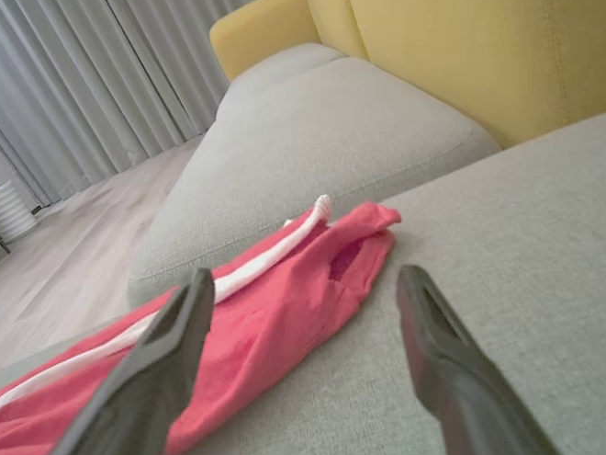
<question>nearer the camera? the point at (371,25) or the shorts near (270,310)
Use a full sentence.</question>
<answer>Out of the point at (371,25) and the shorts near (270,310), closest to the camera is the shorts near (270,310).</answer>
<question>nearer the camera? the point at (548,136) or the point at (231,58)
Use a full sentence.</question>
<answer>Out of the point at (548,136) and the point at (231,58), closest to the camera is the point at (548,136).</answer>
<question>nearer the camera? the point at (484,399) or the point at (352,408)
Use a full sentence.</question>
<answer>Out of the point at (484,399) and the point at (352,408), closest to the camera is the point at (484,399).</answer>
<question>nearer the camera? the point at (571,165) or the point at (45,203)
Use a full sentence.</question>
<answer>Out of the point at (571,165) and the point at (45,203), closest to the camera is the point at (571,165).</answer>
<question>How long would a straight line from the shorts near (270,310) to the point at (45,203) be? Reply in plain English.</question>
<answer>Straight-line distance, the shorts near (270,310) to the point at (45,203): 407.8 cm.</answer>
